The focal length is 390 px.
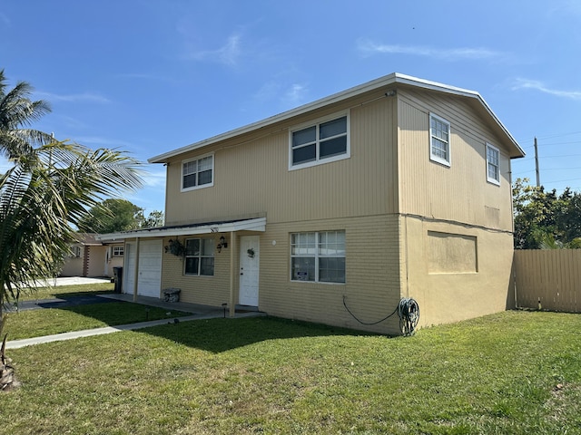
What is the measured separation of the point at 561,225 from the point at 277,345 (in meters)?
26.7

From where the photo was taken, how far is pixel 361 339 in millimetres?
7723

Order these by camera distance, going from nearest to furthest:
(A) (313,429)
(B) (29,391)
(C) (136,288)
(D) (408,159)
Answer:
(A) (313,429) → (B) (29,391) → (D) (408,159) → (C) (136,288)

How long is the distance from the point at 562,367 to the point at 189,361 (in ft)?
18.2

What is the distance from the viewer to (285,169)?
11.2 meters

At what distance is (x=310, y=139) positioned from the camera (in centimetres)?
1073

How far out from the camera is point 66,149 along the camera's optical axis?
5.33 m

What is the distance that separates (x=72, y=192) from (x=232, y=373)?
3366mm

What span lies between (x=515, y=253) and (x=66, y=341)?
47.2 feet

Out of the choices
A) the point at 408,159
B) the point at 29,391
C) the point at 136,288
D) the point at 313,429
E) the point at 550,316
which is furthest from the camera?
the point at 136,288

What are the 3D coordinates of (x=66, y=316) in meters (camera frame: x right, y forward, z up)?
(-6.17, 10.77, -2.74)

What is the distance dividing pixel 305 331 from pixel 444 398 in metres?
4.51

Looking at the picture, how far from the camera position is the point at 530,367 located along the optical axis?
5.63 metres

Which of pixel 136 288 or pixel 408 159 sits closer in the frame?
pixel 408 159

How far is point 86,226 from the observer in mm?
5523

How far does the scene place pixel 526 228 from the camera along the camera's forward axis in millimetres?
24859

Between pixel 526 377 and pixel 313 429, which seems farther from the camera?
pixel 526 377

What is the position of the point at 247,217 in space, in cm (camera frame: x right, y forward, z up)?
(-135, 1223, -1)

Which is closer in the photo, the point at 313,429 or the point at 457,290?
the point at 313,429

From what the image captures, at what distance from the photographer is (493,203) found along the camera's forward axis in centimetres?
1323

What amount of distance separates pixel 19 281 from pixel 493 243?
42.3 feet

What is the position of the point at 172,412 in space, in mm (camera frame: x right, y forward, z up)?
(-1319, 4348, -2179)

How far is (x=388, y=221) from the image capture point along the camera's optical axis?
880cm
